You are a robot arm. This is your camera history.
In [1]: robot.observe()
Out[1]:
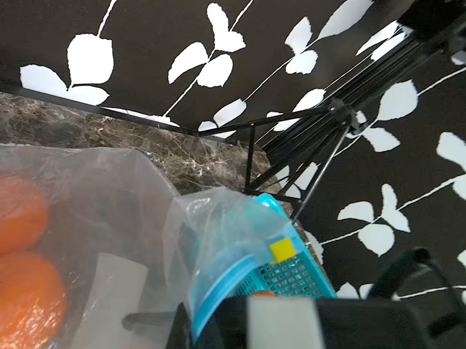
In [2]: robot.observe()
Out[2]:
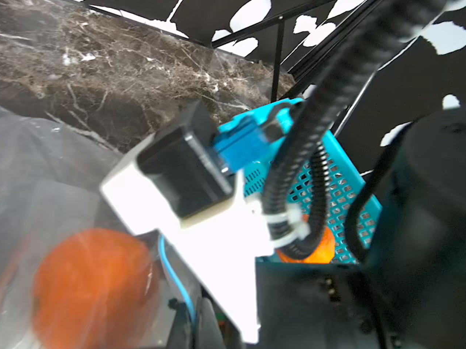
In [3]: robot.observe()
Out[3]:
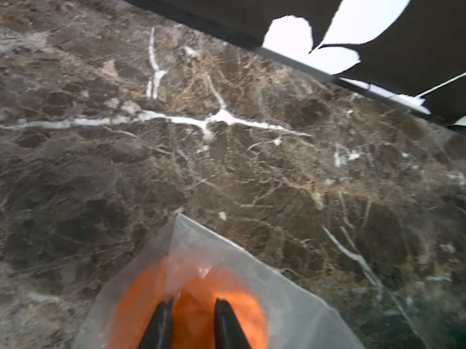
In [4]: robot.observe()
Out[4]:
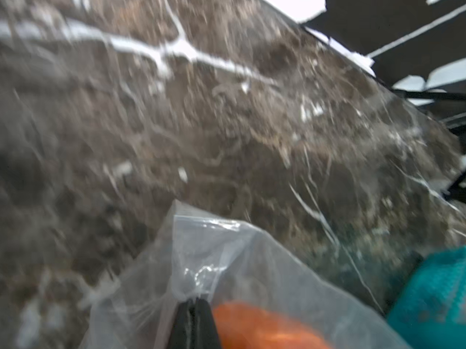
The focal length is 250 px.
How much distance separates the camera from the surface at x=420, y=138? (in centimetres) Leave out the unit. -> 48.8
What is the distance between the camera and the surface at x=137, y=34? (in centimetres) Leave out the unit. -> 14.6
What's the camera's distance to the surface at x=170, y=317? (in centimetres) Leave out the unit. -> 10.0
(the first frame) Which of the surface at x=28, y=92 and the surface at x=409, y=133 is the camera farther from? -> surface at x=409, y=133
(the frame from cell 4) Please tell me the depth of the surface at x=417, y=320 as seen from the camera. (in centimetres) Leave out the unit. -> 25.1
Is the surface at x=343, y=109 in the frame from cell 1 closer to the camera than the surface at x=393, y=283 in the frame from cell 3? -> no
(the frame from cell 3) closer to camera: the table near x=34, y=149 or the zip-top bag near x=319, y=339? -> table
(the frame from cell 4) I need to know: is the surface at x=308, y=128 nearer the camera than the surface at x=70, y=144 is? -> no
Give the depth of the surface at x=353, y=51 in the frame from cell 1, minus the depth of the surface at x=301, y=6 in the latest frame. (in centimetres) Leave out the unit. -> 35.1
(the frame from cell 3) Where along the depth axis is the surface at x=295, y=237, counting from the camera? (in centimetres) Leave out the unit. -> 22.7
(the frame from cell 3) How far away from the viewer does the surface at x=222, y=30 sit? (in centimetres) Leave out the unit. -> 27.1
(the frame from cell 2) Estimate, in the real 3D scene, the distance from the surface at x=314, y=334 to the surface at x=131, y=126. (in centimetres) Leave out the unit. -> 25.3
